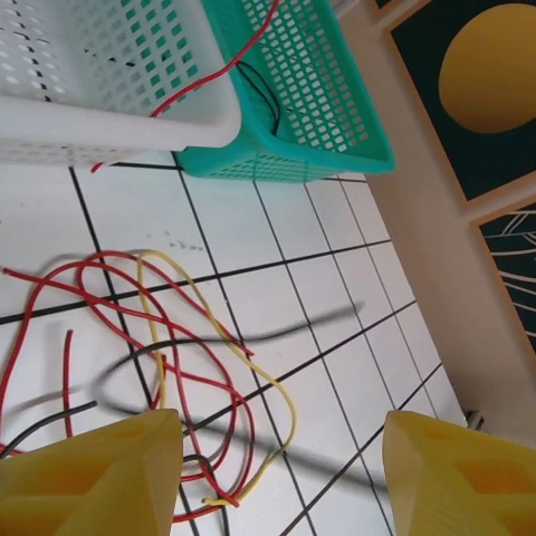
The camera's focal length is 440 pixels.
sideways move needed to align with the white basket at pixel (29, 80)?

left by 0.17 m

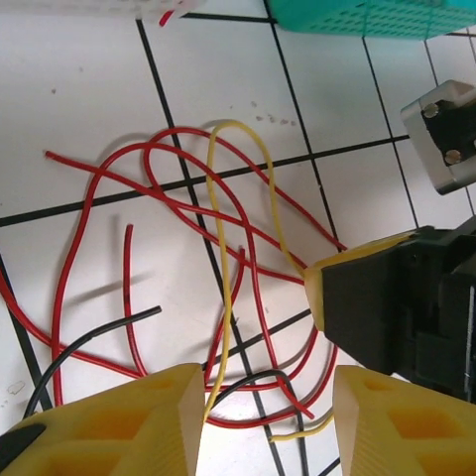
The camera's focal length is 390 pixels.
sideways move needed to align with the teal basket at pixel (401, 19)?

right by 0.10 m

